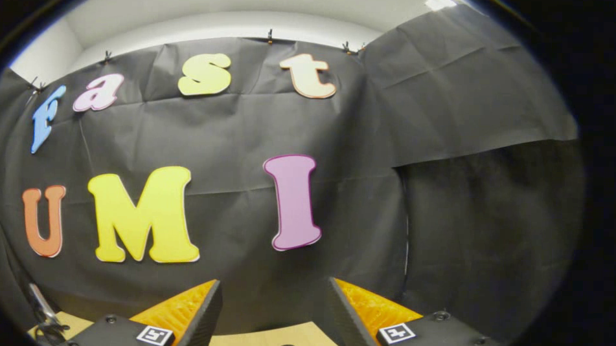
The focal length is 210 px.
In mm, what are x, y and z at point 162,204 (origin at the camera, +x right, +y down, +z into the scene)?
(-387, 87, 450)

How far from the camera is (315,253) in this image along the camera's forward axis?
596 millimetres

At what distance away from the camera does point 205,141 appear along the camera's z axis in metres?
0.565

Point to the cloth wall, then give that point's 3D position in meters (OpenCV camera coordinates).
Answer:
[233, 134], at (-0.227, -0.143, 0.611)

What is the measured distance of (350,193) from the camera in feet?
2.247

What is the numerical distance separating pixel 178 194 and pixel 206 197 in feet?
0.269

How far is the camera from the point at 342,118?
75.3cm

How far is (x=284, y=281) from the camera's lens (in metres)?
0.543

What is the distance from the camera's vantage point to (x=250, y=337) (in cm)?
44.4

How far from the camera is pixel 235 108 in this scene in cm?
65.2

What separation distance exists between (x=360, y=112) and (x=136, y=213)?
0.872m

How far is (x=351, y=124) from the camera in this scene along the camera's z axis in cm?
76.3

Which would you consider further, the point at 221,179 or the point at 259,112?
the point at 259,112

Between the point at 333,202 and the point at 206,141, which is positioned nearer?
the point at 206,141

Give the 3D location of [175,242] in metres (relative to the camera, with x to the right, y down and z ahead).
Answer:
(-0.345, 0.204, 0.436)

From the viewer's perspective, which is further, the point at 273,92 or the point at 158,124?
the point at 273,92

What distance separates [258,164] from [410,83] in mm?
679

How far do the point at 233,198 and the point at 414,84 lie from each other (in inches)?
31.31
